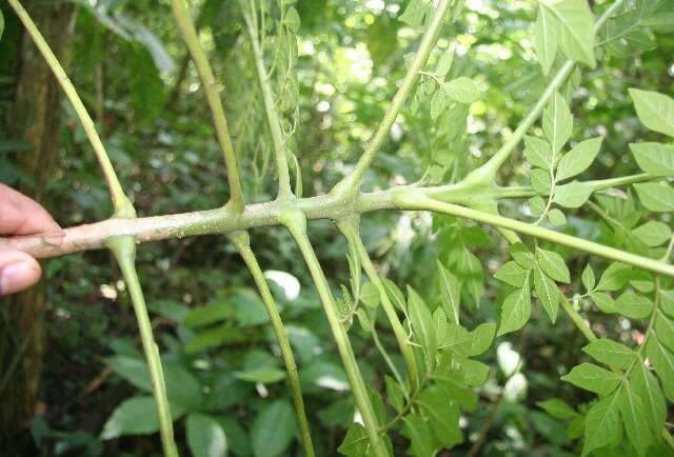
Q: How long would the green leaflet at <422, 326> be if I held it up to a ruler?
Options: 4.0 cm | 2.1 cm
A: 4.0 cm
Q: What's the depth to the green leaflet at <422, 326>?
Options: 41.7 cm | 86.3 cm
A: 41.7 cm
